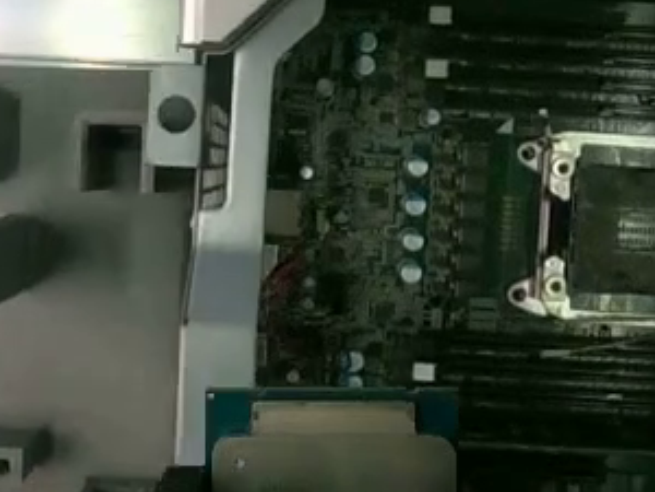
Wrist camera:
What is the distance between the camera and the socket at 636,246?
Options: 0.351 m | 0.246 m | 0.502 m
0.351 m
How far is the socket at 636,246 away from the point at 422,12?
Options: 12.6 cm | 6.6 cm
12.6 cm
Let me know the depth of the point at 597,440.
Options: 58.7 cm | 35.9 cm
35.9 cm
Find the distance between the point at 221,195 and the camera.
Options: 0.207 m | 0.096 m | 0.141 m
0.207 m
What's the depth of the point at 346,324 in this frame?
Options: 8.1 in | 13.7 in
13.7 in
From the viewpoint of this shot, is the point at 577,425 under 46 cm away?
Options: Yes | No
Yes
